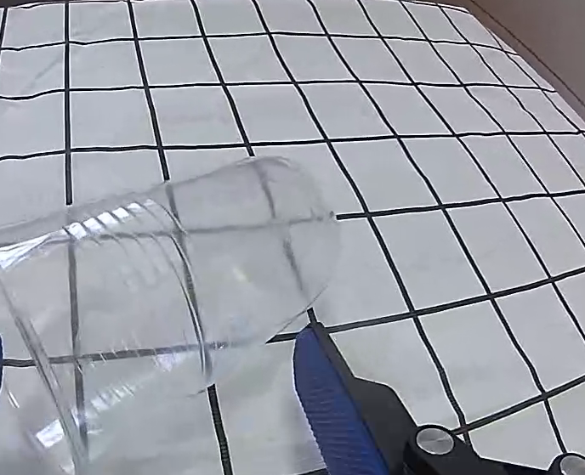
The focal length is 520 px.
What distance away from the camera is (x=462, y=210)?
231 millimetres

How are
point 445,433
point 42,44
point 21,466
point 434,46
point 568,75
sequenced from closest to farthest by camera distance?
1. point 445,433
2. point 21,466
3. point 42,44
4. point 434,46
5. point 568,75

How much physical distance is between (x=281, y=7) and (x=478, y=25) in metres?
0.169

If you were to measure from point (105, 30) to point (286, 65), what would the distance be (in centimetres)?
10.5

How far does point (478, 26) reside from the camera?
372mm

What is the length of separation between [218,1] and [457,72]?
160mm

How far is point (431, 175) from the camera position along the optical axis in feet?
0.796

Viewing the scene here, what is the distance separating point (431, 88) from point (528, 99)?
0.264ft

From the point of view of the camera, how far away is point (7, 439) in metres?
0.123

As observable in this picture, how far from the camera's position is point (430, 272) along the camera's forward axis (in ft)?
0.665

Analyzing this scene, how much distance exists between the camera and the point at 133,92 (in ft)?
0.775

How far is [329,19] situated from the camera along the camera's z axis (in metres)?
0.319

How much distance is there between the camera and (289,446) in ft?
0.477

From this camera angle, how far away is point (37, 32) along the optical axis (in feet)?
0.834

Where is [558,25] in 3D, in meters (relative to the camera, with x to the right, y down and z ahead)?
(0.280, -0.198, 0.446)

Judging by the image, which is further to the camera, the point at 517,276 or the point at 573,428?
the point at 517,276

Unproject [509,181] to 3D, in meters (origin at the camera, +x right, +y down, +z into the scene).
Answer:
(0.114, -0.027, 0.254)

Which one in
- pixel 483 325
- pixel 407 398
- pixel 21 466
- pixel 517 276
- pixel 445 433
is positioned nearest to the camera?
pixel 445 433

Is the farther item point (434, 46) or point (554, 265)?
point (434, 46)

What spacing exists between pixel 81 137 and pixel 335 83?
0.457ft

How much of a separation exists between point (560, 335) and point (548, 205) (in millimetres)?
79

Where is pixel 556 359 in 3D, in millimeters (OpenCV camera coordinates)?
(109, 48, 187)

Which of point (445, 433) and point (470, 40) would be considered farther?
point (470, 40)
